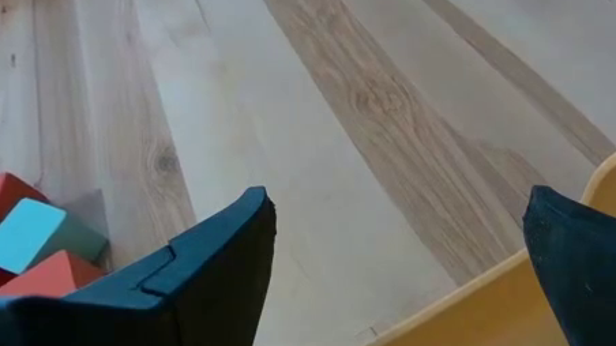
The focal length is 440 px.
Q1. If I nudge the light blue cube at pixel (41, 230) horizontally to decrease its separation from the gripper, does it move left or right?
[1] left
[2] right
A1. 2

Q2. If the gripper slid straight sideways into the small orange cube at pixel (62, 273), which side of the small orange cube at pixel (62, 273), as the camera sees it, would not take the hit, left or right?
[1] left
[2] right
A2. 1

